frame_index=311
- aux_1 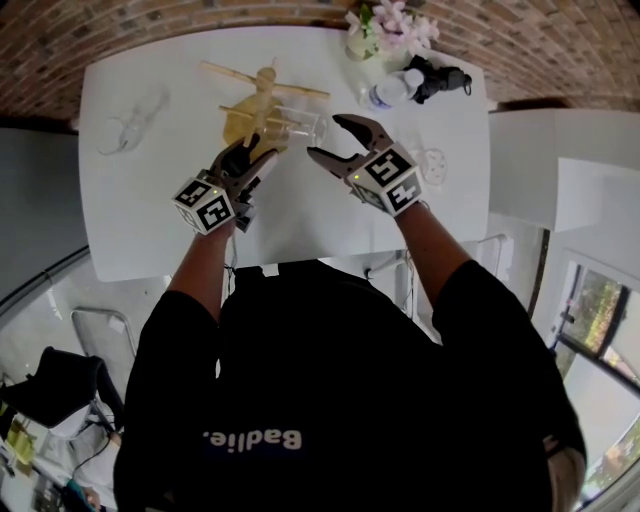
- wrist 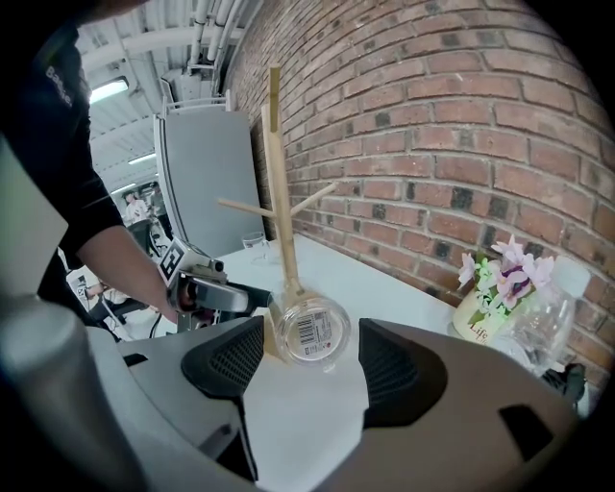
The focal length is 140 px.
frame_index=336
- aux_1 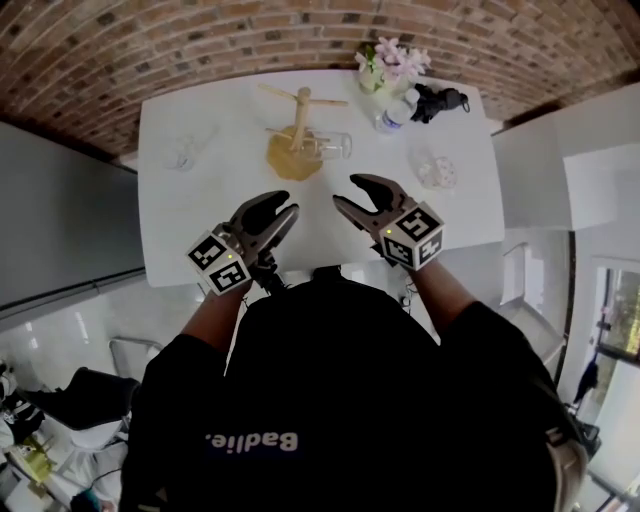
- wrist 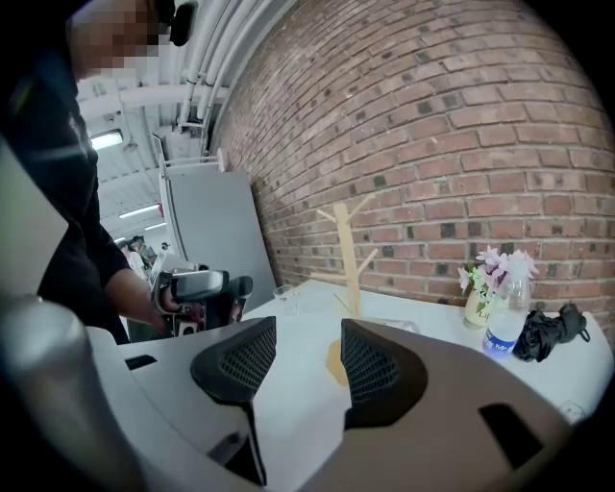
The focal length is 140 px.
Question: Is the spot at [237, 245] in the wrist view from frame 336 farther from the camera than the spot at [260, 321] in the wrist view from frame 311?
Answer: Yes.

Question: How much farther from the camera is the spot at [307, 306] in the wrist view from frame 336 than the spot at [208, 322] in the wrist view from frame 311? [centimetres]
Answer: 38.3 cm.

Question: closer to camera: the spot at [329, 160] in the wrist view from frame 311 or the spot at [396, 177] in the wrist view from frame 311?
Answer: The spot at [396, 177] in the wrist view from frame 311.

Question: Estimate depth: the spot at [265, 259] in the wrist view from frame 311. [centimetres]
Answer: 50.8 cm.

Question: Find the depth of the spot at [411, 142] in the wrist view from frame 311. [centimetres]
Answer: 23.2 cm.

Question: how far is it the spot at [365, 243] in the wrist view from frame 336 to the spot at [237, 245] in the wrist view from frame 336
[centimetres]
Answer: 74.1 cm.

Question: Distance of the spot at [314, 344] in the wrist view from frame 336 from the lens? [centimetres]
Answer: 36.3 cm.

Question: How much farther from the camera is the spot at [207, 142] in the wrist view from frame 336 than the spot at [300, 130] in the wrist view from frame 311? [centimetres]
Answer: 108.7 cm.

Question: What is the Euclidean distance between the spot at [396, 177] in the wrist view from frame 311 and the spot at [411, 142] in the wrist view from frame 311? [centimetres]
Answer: 8.7 cm.

